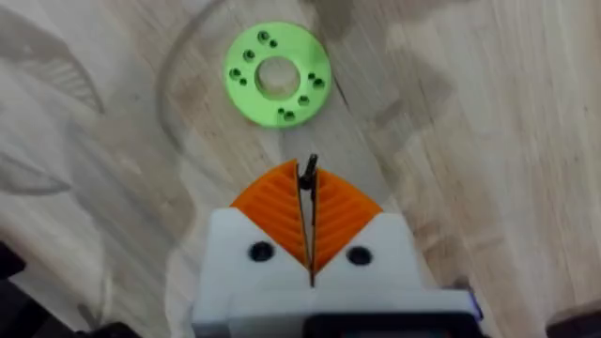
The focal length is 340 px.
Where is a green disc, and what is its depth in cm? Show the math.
Pixel: (274, 38)
Edge pixels: (223, 75), (331, 75)
Size in the image = 331 − 223 = 108 px
True size ≈ 8.8 cm
Distance from the camera = focal length × true size / size in the image = 340 × 8.8 / 108 = 27.7 cm
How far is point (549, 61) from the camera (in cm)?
29.9
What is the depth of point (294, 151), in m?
0.336
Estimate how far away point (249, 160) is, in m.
0.340
